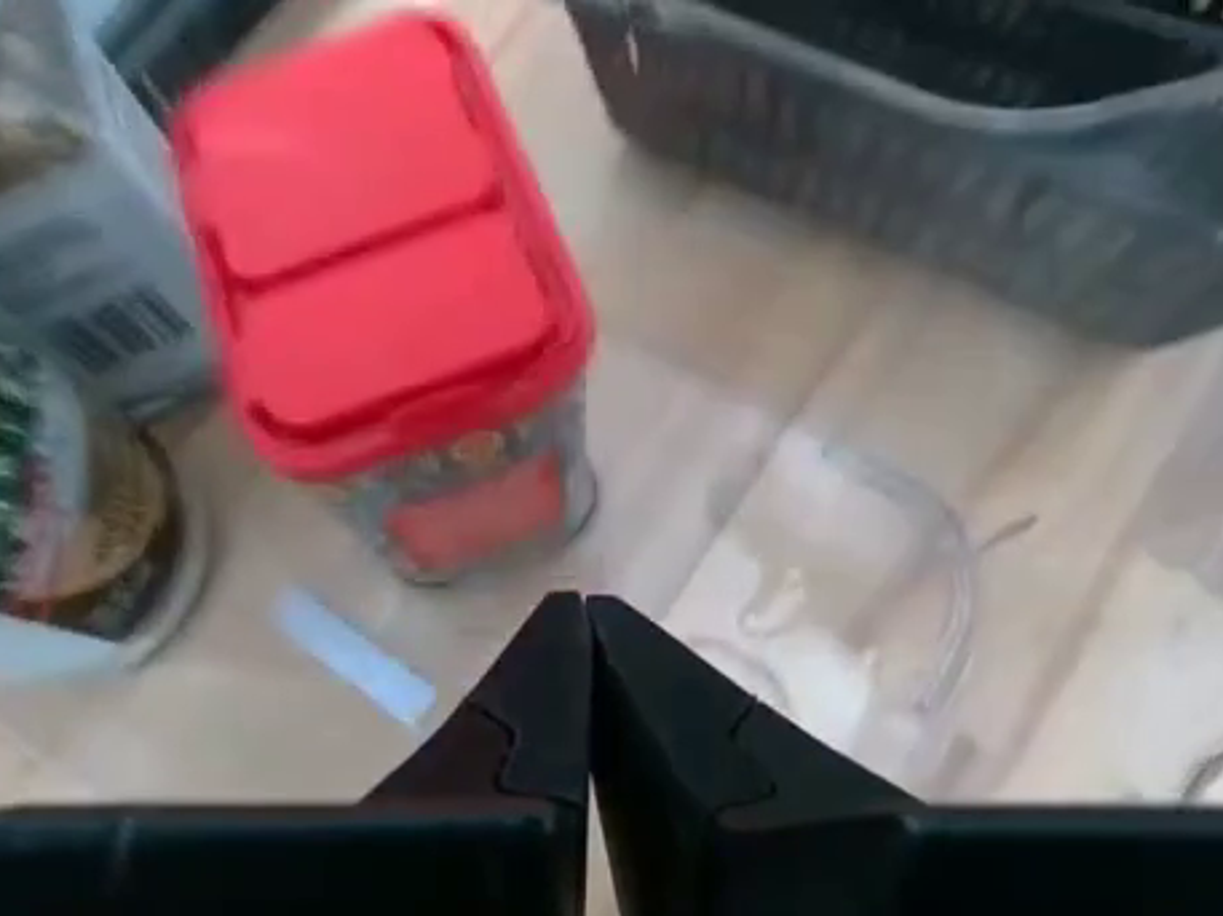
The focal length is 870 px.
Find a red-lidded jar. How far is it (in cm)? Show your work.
Location: (389, 279)
Endpoints: (226, 365), (563, 249)
Size in pixels = sqrt((563 - 226)^2 + (365 - 249)^2) = 356 px
Physical size ≈ 4.5 cm
Depth = focal length * physical size / size in pixels = 870 * 4.5 / 356 = 11.0 cm
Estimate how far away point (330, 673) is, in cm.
18.3
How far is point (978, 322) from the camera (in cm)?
19.0
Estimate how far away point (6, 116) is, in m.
0.120
